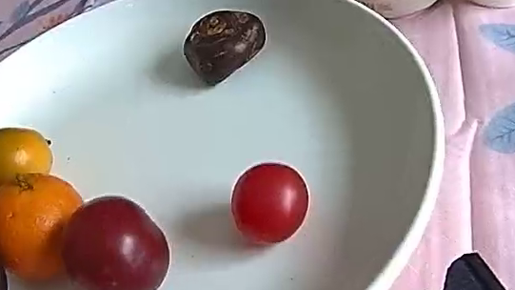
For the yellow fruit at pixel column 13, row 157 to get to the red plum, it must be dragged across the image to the right.
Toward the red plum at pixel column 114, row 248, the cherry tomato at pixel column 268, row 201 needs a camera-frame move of 2.1 in left, 0.5 in down and 0.7 in back.
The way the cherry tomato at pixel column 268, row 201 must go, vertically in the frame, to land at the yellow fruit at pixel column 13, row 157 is up.
